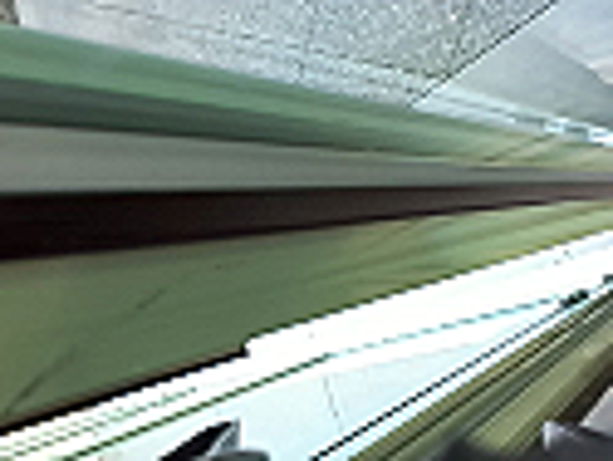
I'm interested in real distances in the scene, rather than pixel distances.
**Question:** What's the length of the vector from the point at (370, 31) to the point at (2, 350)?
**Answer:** around 1.244 meters

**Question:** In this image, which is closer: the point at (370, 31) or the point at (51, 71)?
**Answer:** the point at (51, 71)

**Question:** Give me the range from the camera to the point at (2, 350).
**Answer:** around 0.114 meters

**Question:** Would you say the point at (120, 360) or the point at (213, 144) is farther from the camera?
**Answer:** the point at (213, 144)

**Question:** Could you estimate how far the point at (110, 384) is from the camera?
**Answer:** around 0.128 meters

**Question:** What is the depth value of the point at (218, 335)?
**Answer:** around 0.149 meters

